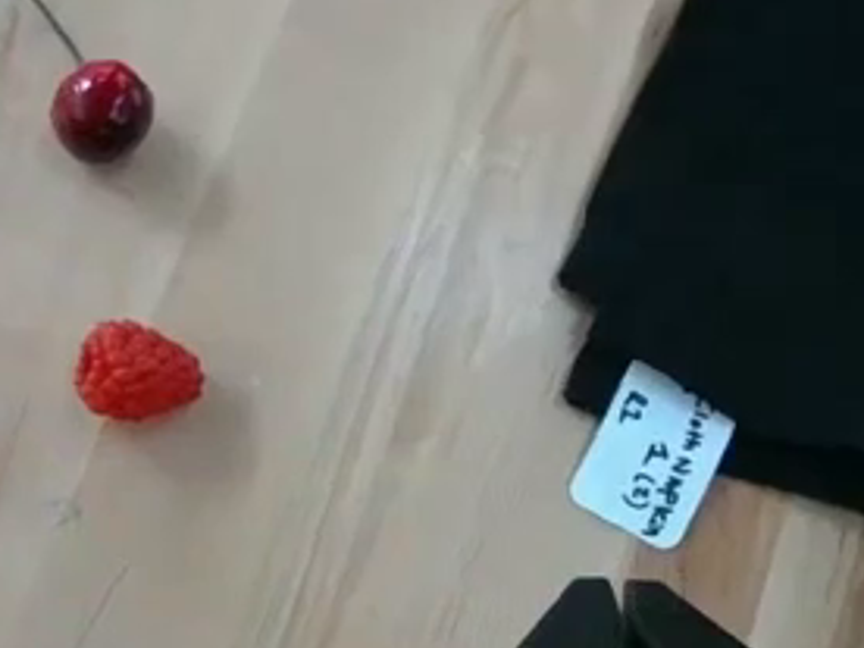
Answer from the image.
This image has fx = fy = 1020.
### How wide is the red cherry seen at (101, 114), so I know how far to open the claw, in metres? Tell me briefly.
The real width of the red cherry seen at (101, 114) is roughly 0.023 metres.

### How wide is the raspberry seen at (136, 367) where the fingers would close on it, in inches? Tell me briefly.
The raspberry seen at (136, 367) is roughly 1.0 inches across.

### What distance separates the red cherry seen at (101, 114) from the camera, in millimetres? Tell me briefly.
From the viewpoint of this photo, the red cherry seen at (101, 114) is 229 millimetres away.

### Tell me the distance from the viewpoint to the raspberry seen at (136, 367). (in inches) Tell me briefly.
In camera coordinates, the raspberry seen at (136, 367) has a depth of 8.8 inches.

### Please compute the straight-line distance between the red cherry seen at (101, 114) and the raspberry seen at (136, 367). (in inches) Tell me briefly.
The red cherry seen at (101, 114) and the raspberry seen at (136, 367) are 2.3 inches apart.

